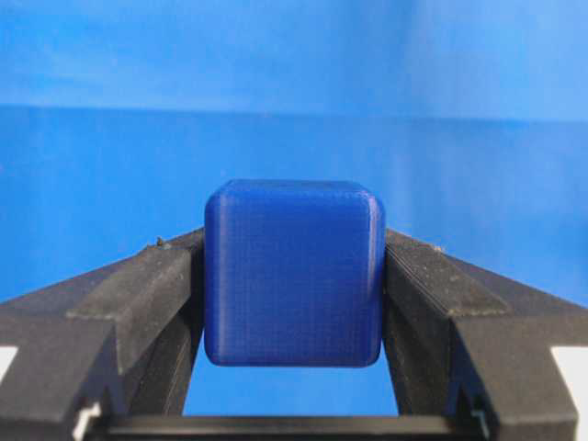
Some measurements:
[request] What's the camera depth reading for the blue block at (x=291, y=273)?
[a] 7.2 cm
[b] 13.3 cm
[reply] [b]
[request] What's the difference between how far point (x=466, y=145) is and how far point (x=119, y=401) is from the camera?
[a] 3.8 cm
[b] 27.3 cm
[c] 7.4 cm
[d] 14.2 cm
[reply] [b]
[request] Depth estimate for point (x=410, y=83), please.
[a] 37.4 cm
[b] 21.1 cm
[c] 66.3 cm
[reply] [a]
